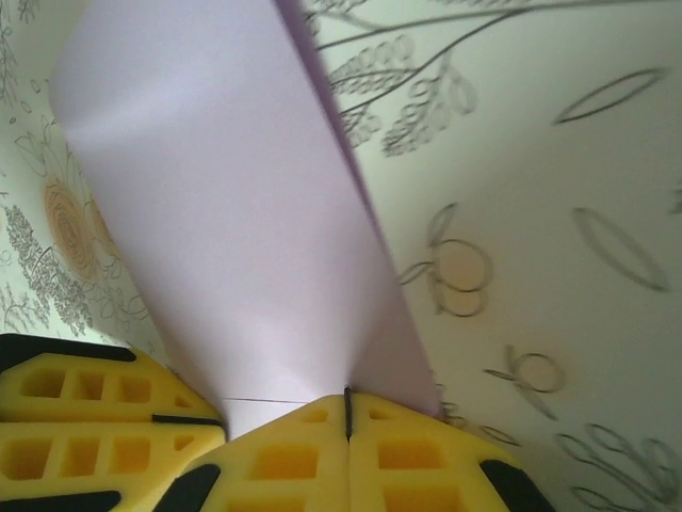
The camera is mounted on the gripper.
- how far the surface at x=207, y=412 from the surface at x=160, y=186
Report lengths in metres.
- Approx. 0.073 metres.
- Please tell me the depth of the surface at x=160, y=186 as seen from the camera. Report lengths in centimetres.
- Approx. 11.2 centimetres.
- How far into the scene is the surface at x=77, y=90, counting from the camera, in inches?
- Approx. 4.8 inches.
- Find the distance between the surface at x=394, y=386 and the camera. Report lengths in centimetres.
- Approx. 8.4 centimetres.
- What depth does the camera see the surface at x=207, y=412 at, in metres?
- Approx. 0.134 metres.
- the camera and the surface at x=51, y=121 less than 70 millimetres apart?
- Nope.
